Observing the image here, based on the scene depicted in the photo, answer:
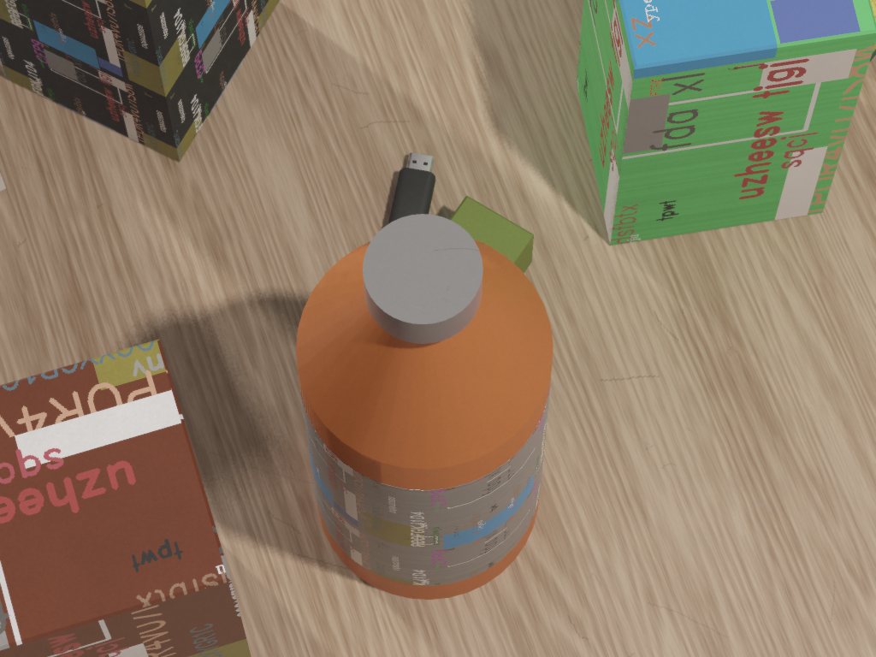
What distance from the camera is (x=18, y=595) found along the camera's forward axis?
0.653 metres

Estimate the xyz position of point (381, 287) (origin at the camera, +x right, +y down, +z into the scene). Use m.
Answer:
(-0.014, -0.010, 0.668)

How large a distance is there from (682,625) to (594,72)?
17.3cm

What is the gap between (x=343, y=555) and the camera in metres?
0.815

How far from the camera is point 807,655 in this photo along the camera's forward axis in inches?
31.96

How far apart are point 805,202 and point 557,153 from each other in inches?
3.24

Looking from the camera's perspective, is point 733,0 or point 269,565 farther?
point 269,565

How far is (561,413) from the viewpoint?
841 millimetres

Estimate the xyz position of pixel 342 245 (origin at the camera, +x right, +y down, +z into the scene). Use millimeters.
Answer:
(-31, -27, 863)

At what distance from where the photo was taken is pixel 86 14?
80.4 centimetres

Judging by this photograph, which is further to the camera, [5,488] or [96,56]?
[96,56]

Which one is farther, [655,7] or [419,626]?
[419,626]

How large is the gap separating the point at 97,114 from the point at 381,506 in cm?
20.1

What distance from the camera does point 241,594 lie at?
0.820 m

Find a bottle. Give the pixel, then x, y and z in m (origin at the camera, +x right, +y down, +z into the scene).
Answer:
(425, 407), at (-0.003, 0.020, 0.694)

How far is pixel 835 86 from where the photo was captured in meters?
0.781

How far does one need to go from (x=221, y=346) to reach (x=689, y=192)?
15.5cm

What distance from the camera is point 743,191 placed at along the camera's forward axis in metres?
0.840
